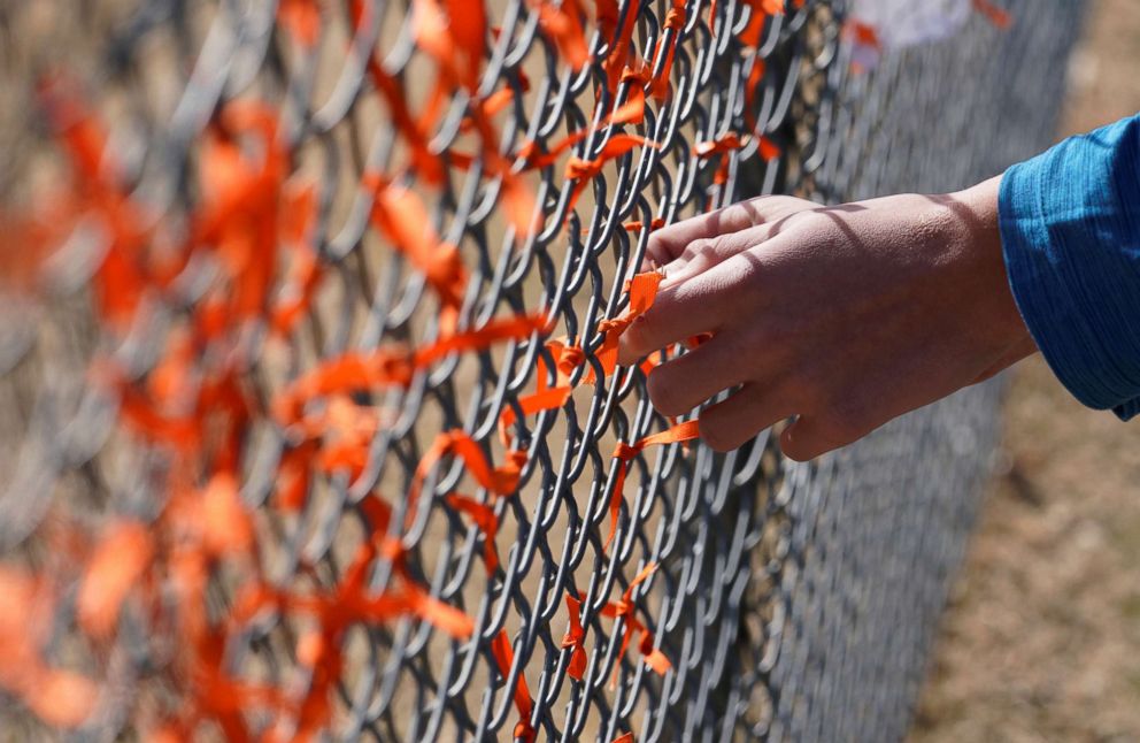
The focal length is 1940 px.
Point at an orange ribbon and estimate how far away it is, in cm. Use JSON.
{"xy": [632, 452], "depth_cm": 62.9}
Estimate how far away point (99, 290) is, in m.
0.415
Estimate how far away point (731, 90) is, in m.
0.713
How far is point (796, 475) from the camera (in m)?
0.860
